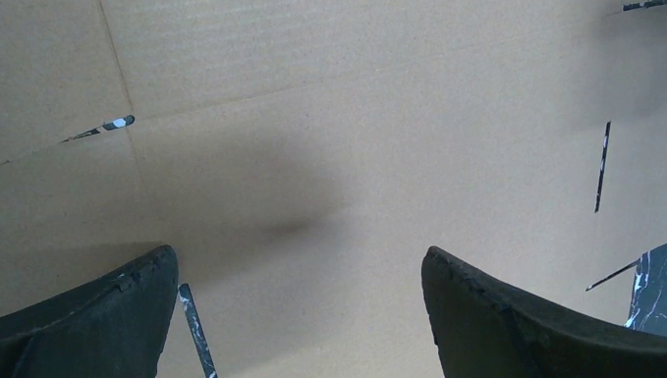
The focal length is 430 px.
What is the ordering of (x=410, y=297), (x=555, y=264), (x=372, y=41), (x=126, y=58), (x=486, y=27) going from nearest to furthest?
(x=126, y=58) → (x=372, y=41) → (x=486, y=27) → (x=410, y=297) → (x=555, y=264)

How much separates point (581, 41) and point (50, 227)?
251mm

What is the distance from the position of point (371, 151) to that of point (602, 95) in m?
0.158

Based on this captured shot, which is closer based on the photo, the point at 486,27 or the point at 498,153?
the point at 486,27

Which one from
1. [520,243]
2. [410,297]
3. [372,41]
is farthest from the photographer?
[520,243]

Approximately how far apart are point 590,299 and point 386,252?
0.204 meters

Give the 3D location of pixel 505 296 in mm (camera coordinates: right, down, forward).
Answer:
(39, 25, 99)

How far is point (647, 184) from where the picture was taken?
12.06 inches

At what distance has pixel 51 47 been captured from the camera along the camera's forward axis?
112 millimetres

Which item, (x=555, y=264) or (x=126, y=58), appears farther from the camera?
(x=555, y=264)

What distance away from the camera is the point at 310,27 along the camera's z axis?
148mm

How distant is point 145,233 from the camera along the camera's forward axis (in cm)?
13.7

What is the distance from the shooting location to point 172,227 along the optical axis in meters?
0.141

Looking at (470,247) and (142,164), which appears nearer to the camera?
(142,164)

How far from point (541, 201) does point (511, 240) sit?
2.8 cm

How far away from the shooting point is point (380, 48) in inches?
6.50

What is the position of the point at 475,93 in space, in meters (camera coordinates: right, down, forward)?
(0.064, -0.043, 0.198)

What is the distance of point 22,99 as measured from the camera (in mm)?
111

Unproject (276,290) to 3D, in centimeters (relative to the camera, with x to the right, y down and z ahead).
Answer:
(-2.3, 4.1, 17.0)

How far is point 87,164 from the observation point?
0.123 metres

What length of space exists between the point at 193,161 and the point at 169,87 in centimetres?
2.5

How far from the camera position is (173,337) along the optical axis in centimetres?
15.2

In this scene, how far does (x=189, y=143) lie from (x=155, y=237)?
0.034 m
